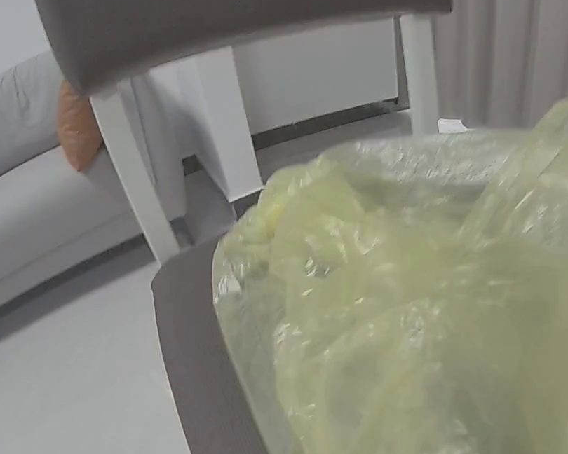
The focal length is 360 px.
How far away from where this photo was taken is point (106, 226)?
1.149m

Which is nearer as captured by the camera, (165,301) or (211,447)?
(211,447)

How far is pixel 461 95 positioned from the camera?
1678 millimetres

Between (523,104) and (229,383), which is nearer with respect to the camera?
(229,383)

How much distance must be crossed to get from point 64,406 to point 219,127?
90.4 centimetres

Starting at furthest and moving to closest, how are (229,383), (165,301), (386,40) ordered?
1. (386,40)
2. (165,301)
3. (229,383)

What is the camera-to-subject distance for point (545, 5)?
3.547 ft

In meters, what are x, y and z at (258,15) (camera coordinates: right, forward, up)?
(-0.027, 0.294, 0.175)

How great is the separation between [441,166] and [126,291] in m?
1.142

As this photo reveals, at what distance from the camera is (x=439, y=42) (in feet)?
5.436

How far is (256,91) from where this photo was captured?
191.1 cm

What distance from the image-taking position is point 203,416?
0.189 m

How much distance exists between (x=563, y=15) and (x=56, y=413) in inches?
80.45

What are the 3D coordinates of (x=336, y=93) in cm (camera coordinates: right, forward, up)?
(26.8, 203.3, 75.6)

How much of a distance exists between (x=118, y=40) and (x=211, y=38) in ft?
0.232

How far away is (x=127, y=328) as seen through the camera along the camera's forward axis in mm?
996

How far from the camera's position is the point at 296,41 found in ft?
6.002

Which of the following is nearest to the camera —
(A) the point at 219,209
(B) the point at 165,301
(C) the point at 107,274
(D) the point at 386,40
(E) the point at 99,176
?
(B) the point at 165,301

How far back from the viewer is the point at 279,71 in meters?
1.895

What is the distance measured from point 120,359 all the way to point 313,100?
1620mm

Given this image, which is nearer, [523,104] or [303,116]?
[523,104]

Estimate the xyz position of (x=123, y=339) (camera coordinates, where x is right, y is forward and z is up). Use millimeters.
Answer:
(-453, 961, -288)

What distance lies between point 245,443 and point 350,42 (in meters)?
2.108
